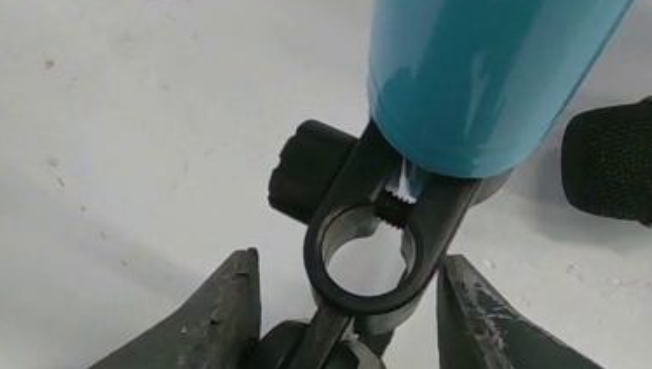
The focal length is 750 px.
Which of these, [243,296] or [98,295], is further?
[98,295]

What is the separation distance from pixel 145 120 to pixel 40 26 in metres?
0.071

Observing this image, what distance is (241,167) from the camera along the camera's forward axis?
325 mm

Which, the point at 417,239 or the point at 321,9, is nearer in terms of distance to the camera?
the point at 417,239

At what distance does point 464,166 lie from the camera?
11.5 centimetres

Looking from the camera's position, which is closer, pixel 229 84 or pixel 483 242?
pixel 483 242

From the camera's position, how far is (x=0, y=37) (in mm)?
353

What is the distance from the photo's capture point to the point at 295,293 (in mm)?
309

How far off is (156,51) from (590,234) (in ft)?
0.675

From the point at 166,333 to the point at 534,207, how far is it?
233 mm

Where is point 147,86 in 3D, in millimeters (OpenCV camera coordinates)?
(-79, -44, 339)

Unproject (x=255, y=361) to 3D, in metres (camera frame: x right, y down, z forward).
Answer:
(-0.011, 0.028, 0.118)

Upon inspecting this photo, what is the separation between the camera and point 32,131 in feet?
1.113

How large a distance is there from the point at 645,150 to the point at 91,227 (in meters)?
0.226

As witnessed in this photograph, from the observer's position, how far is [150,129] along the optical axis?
0.334 m

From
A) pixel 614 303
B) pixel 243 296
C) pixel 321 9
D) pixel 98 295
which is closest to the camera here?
pixel 243 296

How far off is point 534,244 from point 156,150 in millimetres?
166

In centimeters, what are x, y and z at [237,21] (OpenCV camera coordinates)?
(-3.9, -7.4, 34.2)

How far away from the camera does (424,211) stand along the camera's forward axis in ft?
0.401

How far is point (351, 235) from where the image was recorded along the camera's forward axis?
0.425ft

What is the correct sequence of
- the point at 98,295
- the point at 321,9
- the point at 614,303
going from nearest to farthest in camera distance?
the point at 614,303
the point at 98,295
the point at 321,9

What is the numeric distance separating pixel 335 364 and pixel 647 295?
0.722 ft

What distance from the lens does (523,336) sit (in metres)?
0.099
